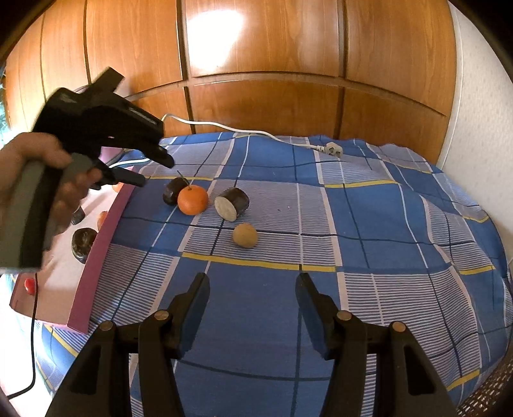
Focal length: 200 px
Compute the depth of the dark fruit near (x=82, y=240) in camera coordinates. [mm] Its depth is about 177 millimetres.
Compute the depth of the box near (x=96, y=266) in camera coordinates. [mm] Its depth is about 170 millimetres.
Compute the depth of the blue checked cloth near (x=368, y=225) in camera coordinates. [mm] Its depth is about 227 millimetres.
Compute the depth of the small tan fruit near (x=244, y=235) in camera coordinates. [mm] Its depth is about 201 millimetres.
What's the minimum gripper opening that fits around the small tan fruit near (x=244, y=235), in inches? Roughly 1.1 inches.
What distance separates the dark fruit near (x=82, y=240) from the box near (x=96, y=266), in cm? Approximately 4.4 centimetres.
